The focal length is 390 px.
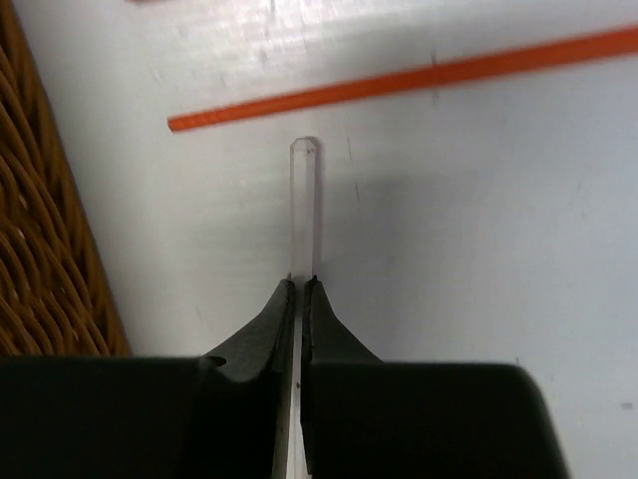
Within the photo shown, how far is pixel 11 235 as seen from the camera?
0.111 metres

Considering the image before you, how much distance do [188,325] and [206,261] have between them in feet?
0.109

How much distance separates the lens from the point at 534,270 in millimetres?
139

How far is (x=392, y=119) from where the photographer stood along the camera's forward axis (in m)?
0.122

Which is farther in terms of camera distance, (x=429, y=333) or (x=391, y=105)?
(x=429, y=333)

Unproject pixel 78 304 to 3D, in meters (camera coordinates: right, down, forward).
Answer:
(-0.086, 0.021, 0.138)

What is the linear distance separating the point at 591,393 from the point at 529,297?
5.7 centimetres

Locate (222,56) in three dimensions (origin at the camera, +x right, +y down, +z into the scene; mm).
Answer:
(-29, -58, 118)

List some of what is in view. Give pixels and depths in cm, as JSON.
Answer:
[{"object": "counter", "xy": [478, 249], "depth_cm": 13.7}, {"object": "pale chopstick", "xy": [304, 200], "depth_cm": 13.6}, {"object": "red chopstick", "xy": [419, 77], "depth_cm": 11.6}, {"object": "tray", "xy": [40, 220], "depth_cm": 12.3}]

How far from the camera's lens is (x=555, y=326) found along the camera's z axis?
14.8 cm

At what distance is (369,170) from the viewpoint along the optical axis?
0.423ft

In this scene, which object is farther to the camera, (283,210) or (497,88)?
(283,210)

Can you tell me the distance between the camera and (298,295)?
0.442 ft

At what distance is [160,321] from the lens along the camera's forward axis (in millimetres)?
165

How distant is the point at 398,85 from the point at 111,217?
4.43 inches

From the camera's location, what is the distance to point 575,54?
0.109 metres

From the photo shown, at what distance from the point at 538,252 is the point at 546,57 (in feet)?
0.207

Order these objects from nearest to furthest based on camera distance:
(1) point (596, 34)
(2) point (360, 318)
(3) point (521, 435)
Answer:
(3) point (521, 435)
(1) point (596, 34)
(2) point (360, 318)
